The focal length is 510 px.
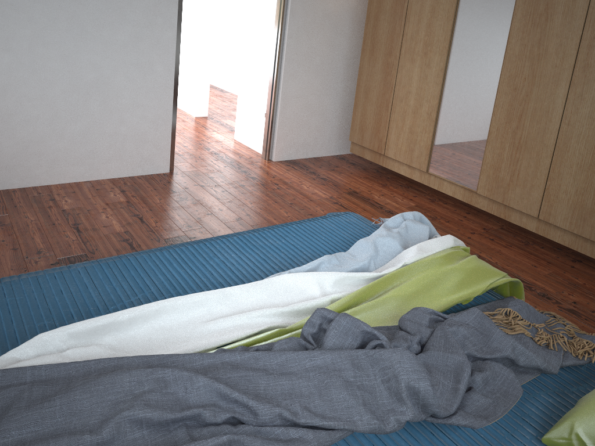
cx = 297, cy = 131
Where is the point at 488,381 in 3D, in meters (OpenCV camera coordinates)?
(0.51, 0.68, 1.37)

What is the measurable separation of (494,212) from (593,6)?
1.40 meters

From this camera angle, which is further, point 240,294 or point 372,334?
point 240,294

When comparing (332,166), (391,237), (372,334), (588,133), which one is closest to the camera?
(372,334)

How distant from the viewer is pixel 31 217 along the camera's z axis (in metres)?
2.86

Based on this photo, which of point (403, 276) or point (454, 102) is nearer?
point (403, 276)

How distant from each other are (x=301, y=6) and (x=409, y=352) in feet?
10.8

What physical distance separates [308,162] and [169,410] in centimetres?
342

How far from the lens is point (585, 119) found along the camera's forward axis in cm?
284

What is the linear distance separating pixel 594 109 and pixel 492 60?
0.71 meters

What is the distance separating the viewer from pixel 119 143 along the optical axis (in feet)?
11.6

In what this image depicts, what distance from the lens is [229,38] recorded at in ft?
24.0

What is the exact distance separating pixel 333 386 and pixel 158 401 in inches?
15.6

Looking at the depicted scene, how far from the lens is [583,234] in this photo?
288 cm

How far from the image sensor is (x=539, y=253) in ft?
10.3

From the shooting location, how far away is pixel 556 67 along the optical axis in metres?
2.95

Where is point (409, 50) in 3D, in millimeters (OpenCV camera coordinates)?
(848, -613, 3842)

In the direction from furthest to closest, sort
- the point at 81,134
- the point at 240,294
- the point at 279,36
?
the point at 279,36, the point at 81,134, the point at 240,294

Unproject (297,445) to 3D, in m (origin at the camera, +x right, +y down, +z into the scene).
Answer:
(0.00, 0.65, 1.05)

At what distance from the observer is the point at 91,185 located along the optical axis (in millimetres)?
3406

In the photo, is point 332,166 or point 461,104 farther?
point 332,166

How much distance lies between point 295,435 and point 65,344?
0.66 meters

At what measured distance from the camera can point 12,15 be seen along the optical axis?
297cm
